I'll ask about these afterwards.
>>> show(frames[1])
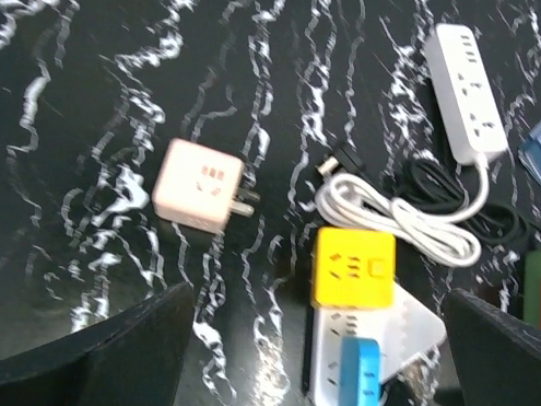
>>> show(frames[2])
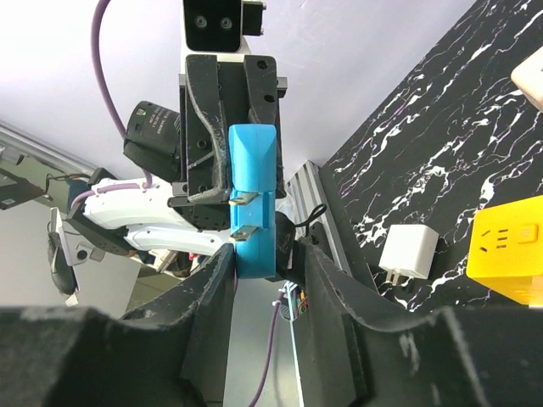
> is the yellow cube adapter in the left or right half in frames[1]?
right
